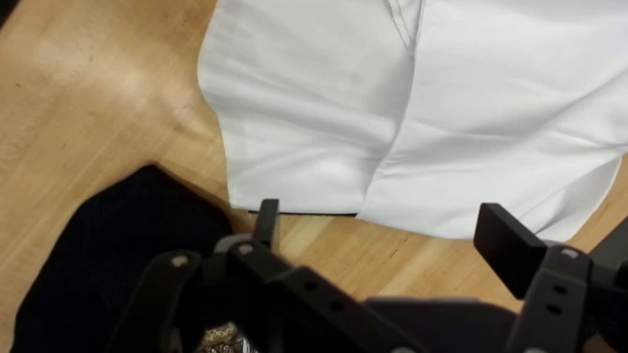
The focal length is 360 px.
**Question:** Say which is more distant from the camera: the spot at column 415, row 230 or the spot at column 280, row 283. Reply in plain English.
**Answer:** It's the spot at column 415, row 230.

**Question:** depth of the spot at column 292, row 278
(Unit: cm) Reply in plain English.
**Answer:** Roughly 9.2 centimeters.

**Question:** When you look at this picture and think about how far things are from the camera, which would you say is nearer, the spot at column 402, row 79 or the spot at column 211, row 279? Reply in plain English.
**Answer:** The spot at column 211, row 279 is closer.

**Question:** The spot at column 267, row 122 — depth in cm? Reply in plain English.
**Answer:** Depth: 29.1 centimeters.

